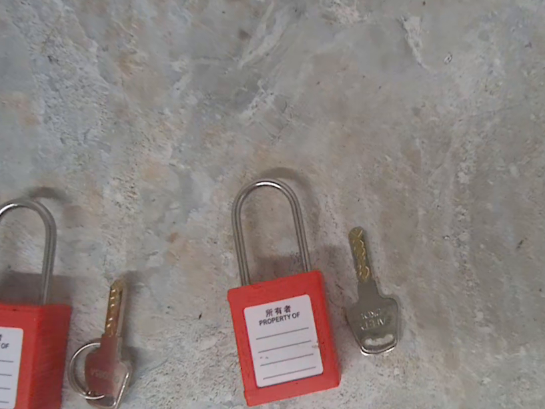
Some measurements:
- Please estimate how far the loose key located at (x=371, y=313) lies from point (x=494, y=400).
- 66 mm
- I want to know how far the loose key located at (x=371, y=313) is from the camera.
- 194 mm
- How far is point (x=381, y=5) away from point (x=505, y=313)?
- 147 mm
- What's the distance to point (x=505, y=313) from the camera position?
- 183 mm
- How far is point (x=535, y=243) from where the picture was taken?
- 184 mm
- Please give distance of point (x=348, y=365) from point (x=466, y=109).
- 123 mm
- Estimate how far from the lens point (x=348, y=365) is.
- 195 mm
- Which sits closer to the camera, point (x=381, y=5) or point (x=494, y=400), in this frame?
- point (x=494, y=400)
